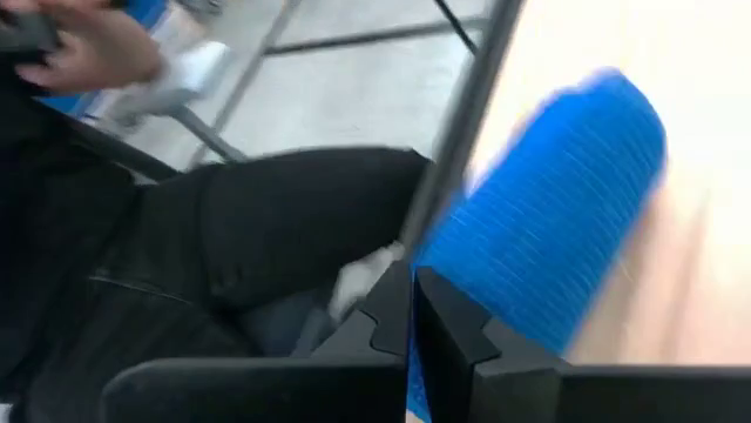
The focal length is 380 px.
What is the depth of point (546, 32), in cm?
18.3
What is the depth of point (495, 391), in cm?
5.2
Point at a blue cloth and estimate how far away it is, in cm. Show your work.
Location: (525, 240)
Endpoints: (505, 160), (622, 238)
Size in the image = sqrt((622 - 505)^2 + (238 - 160)^2) = 141 px
True size: about 3.8 cm
Distance from the camera = focal length * true size / size in the image = 380 * 3.8 / 141 = 10.2 cm
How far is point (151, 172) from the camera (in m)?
0.575
